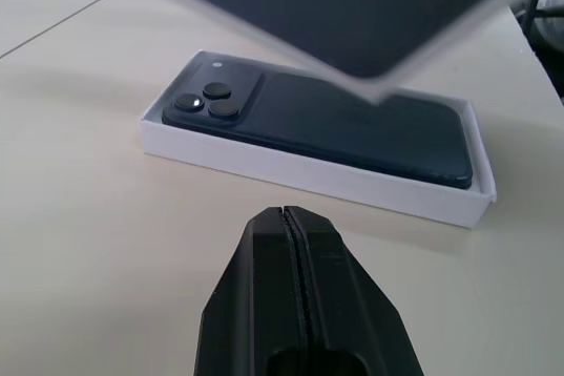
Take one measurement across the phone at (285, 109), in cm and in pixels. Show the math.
Actual size ~ 14.7 cm
Edges: (171, 84), (468, 150)
Apparent size = sqrt((468 - 171)**2 + (150 - 84)**2) = 304 px
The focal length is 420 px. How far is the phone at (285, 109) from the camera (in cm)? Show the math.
Distance from the camera = focal length * actual size / apparent size = 420 * 14.7 / 304 = 20.3 cm
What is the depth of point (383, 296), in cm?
6.7
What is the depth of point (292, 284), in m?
0.07
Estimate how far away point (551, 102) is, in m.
0.28
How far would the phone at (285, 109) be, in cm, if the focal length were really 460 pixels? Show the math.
Distance from the camera = focal length * actual size / apparent size = 460 * 14.7 / 304 = 22.2 cm
